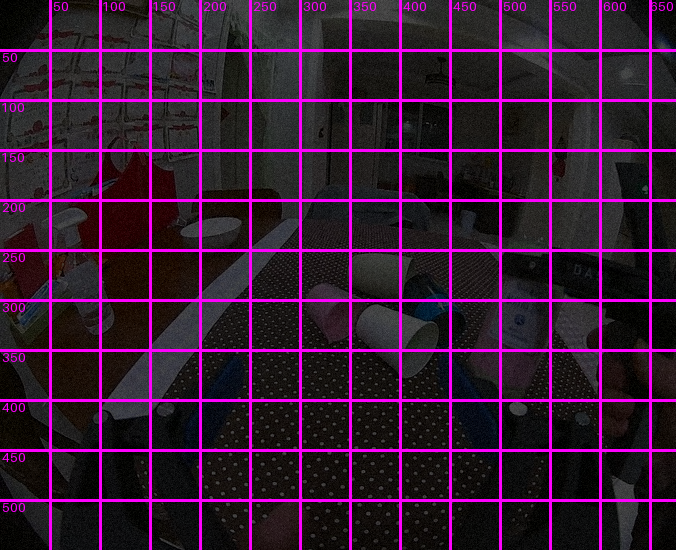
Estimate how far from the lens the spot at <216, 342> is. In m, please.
0.33 meters
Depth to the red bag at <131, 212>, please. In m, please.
0.60 meters
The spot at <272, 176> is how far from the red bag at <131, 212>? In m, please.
1.79 meters
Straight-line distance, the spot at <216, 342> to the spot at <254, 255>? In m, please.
0.29 meters
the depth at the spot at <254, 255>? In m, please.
0.57 meters
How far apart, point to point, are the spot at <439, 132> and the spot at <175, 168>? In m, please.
4.77 meters
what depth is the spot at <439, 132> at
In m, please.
4.15 meters
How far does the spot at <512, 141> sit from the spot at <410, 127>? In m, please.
1.95 meters
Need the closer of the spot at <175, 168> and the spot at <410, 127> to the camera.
The spot at <175, 168>
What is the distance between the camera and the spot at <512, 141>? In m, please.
3.26 meters
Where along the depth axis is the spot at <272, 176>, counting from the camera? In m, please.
2.21 meters
